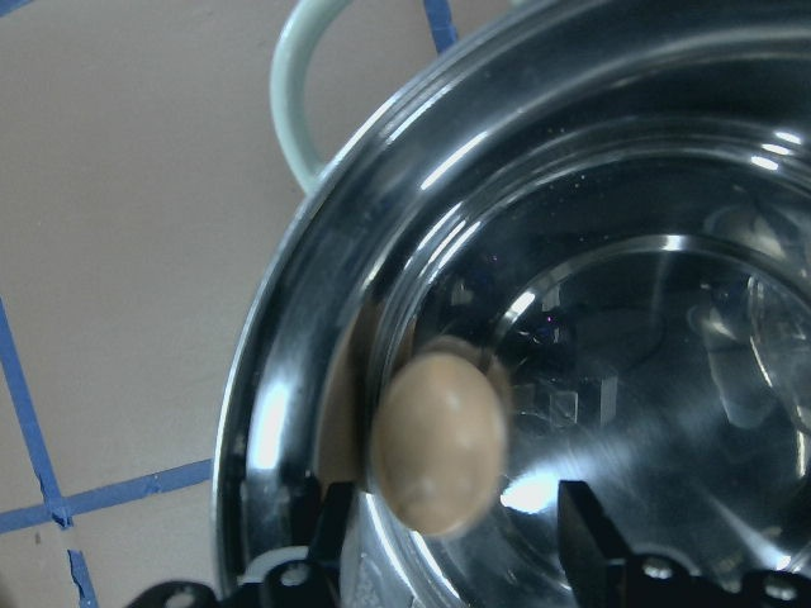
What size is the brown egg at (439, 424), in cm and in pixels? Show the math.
Real span ≈ 5.4 cm
Endpoints: (433, 535), (443, 354)
Span in pixels = √((443 - 433)² + (535 - 354)²) = 181 px
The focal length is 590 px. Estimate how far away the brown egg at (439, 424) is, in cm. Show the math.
Distance = focal length × real span / span in pixels = 590 × 5.4 / 181 = 17.6 cm
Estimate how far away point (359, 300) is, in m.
0.155
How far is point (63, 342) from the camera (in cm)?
27.9
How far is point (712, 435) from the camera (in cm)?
20.1
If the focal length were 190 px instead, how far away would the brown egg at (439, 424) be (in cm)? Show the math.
Distance = focal length × real span / span in pixels = 190 × 5.4 / 181 = 5.7 cm
